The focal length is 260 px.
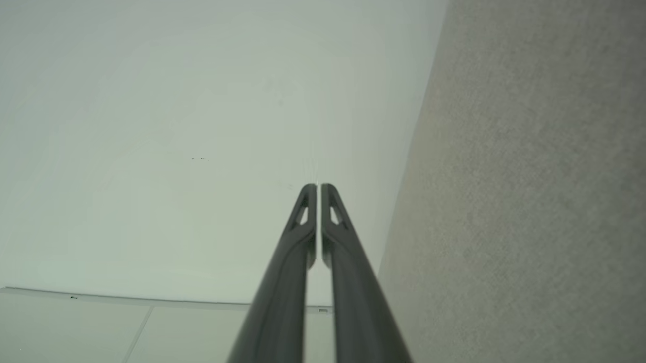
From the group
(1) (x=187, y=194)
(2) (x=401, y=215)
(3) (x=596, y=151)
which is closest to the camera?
(3) (x=596, y=151)

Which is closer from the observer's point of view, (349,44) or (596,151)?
(596,151)

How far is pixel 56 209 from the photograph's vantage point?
61.3 centimetres

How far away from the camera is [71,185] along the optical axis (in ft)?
1.926

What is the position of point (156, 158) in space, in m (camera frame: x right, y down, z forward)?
(-0.376, -0.053, 0.565)

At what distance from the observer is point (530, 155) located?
15.8cm

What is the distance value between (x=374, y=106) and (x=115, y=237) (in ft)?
2.402

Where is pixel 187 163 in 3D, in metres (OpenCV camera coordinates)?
(-0.308, -0.041, 0.571)

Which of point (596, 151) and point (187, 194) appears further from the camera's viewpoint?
point (187, 194)

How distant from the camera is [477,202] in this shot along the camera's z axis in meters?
0.214

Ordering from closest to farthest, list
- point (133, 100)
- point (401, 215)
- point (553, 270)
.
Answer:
point (553, 270)
point (401, 215)
point (133, 100)

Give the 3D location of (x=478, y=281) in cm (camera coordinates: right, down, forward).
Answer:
(12.6, 8.2, 21.1)

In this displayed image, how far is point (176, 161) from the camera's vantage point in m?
0.568

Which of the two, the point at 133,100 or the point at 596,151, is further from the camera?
the point at 133,100

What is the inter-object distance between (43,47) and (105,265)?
22.29 inches

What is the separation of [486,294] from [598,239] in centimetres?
10.0

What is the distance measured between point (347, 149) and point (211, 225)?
15.59 inches

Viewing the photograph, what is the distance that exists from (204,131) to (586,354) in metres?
0.599

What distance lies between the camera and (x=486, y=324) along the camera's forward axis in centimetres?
20.1

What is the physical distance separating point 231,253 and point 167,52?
500mm

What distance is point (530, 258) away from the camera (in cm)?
16.1

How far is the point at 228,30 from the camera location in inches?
18.24

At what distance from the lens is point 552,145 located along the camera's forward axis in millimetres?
142
